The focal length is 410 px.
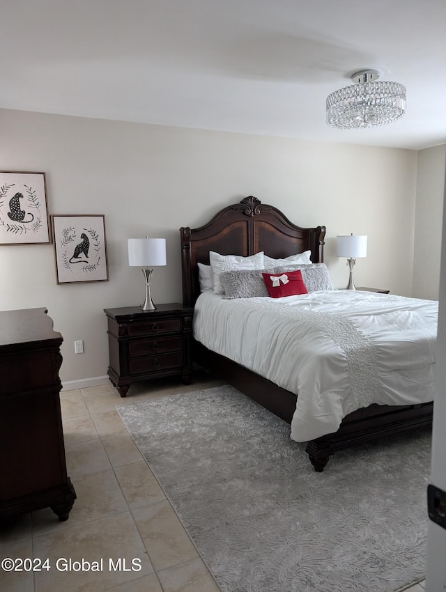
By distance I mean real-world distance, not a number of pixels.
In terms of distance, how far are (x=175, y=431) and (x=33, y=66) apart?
8.96 ft

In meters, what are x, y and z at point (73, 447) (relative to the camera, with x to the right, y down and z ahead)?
(-1.03, 1.05, 2.85)

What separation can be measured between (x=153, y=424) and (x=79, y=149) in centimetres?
261

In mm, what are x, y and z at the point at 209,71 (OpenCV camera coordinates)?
(-95, -1576, 2887)

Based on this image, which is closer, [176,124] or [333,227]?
[176,124]

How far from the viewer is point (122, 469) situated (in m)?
2.56

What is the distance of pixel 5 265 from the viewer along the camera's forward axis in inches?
146

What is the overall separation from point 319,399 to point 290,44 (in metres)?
2.14

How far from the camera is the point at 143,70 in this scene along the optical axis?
113 inches

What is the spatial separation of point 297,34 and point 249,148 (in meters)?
2.26

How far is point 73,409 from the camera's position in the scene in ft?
11.6

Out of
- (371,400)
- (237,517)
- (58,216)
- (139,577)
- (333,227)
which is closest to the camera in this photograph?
(139,577)

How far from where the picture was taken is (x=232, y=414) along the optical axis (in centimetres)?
337

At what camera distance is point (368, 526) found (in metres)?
2.00

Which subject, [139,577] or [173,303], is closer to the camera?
[139,577]

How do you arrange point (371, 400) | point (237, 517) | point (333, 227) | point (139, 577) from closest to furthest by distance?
point (139, 577) → point (237, 517) → point (371, 400) → point (333, 227)

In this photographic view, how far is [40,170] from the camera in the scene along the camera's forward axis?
376cm

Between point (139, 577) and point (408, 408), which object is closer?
point (139, 577)

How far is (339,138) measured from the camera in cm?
495

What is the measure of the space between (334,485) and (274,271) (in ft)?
7.69

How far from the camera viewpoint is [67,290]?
13.0ft

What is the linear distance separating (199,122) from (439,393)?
4068mm

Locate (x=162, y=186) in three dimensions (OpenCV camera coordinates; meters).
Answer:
(-0.62, -1.14, 4.26)
